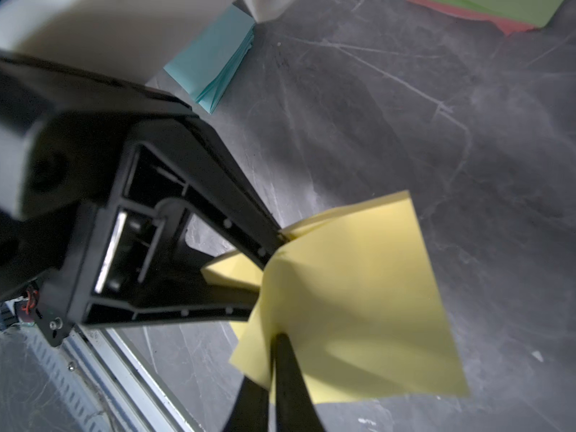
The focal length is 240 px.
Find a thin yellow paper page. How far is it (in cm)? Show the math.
Location: (351, 293)
Opposite edges: (306, 232), (357, 400)
Size in the image = √((357 − 306)² + (400 − 232)²) = 176 px
Physical size ≈ 6.8 cm
Distance from the camera = focal length × physical size ÷ size in the image = 240 × 6.8 ÷ 176 = 9.3 cm
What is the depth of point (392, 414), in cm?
17.0
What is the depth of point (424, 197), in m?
0.160
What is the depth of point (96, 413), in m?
0.278
